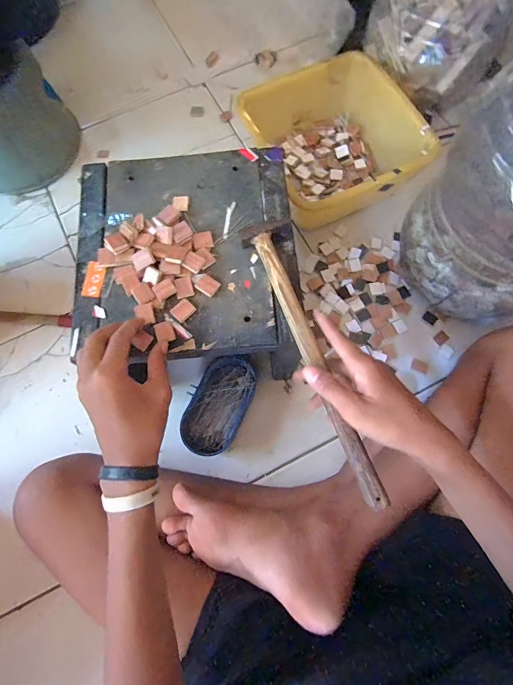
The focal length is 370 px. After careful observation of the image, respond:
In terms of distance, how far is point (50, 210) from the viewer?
2.360 ft

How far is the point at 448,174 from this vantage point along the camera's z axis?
45.3 cm

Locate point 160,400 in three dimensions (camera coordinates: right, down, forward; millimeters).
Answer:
(-94, 57, 359)

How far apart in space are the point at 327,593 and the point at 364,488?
0.14 metres

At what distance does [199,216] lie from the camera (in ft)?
1.52

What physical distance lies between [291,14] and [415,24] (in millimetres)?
356

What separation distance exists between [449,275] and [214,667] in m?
0.57

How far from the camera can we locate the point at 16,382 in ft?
1.98

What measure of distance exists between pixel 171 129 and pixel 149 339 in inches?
22.33

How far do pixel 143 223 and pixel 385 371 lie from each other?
32.6 centimetres

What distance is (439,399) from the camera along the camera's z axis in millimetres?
509

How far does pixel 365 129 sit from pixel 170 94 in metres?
0.43

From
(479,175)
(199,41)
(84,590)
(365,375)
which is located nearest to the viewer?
(365,375)

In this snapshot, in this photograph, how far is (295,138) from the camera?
710 mm

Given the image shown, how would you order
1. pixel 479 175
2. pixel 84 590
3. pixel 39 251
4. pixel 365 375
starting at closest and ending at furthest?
pixel 365 375 → pixel 479 175 → pixel 84 590 → pixel 39 251

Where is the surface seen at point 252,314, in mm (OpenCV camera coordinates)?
(-5, -32, 422)

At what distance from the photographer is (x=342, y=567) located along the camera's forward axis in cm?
41.7

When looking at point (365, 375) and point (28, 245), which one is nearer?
point (365, 375)

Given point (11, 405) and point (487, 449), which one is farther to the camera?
point (11, 405)

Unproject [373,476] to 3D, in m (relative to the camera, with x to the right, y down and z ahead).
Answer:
(0.114, 0.130, 0.356)

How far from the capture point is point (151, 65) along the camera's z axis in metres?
0.82

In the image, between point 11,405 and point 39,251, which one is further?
point 39,251

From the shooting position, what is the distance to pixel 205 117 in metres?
0.77
